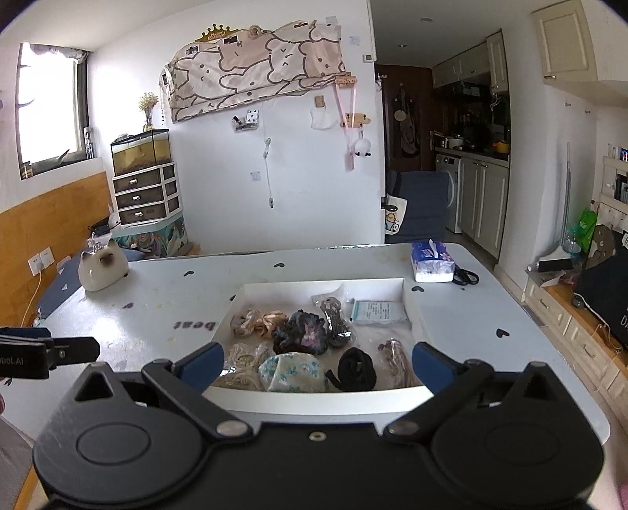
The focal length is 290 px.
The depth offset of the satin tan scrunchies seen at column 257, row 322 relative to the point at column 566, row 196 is -0.86 m.
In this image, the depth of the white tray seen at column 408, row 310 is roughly 0.51 m.
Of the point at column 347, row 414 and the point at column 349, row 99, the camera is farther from the point at column 349, row 99.
